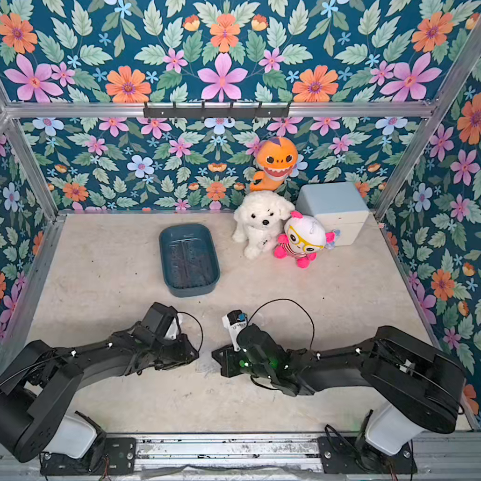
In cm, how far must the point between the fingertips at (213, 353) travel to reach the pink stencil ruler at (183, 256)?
32.9
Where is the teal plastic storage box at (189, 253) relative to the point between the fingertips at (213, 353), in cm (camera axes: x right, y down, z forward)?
-6.9, -25.2, 23.1
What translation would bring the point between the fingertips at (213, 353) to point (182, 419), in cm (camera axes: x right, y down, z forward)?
-7.8, 13.0, -8.1
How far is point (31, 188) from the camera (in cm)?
114.6
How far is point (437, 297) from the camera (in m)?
0.990
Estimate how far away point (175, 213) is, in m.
1.248
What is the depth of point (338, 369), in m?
0.556
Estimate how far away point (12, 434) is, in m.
0.430
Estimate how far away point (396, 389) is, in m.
0.455
